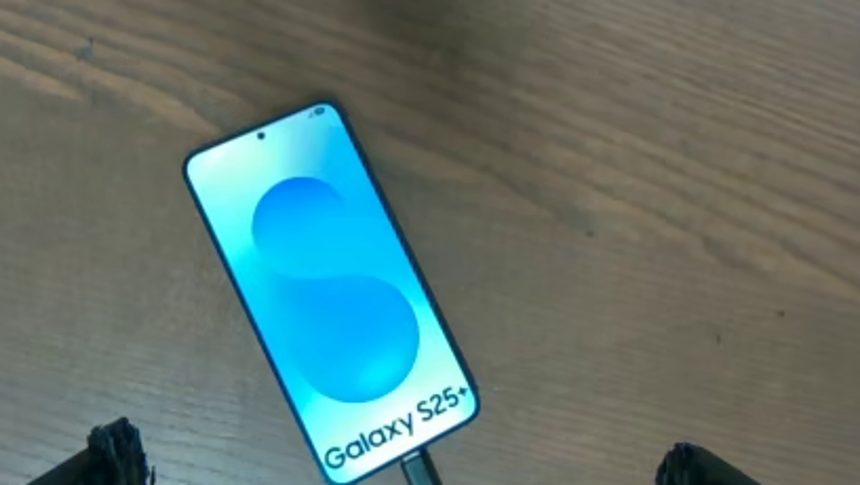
Please work out how wide the phone at (308,241) is. (Unit: cm) Return JSON. -> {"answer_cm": 7.5}
Check the length of the phone at (308,241). (Unit: cm) Return JSON. -> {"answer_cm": 15.8}
Estimate depth: the phone at (308,241). (Unit: cm) Return JSON. -> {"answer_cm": 30.1}
